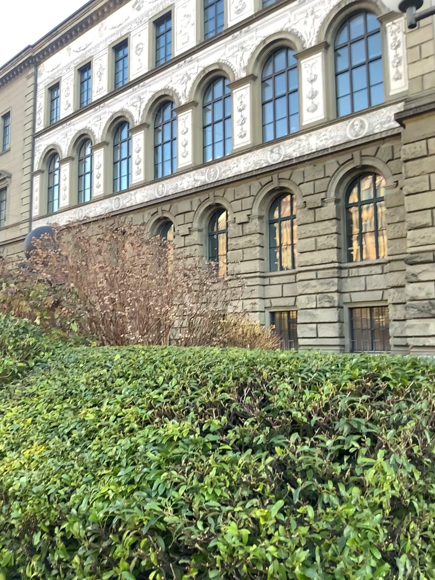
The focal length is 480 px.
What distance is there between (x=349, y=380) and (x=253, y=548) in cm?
135

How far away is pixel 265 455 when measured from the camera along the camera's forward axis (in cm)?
244

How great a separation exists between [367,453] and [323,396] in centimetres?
56

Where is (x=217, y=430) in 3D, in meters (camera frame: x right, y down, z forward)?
(0.01, 0.86, 2.83)

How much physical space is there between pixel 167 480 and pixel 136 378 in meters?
1.47

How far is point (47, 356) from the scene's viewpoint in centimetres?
490

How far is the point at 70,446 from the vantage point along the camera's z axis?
3197 mm

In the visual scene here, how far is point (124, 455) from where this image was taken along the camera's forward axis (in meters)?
2.86

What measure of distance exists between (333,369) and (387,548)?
1432 mm

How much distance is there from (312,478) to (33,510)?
170 centimetres

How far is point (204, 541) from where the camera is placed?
6.79 feet

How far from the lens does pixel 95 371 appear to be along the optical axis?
4121 mm

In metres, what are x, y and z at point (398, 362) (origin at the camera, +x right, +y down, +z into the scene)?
(1.18, 0.51, 3.11)

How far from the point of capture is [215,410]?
10.0 ft

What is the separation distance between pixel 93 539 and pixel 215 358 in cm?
177

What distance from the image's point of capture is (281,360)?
370 cm

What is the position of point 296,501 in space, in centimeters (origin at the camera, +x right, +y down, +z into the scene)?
(35, 94, 208)

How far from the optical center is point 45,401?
3.91 meters
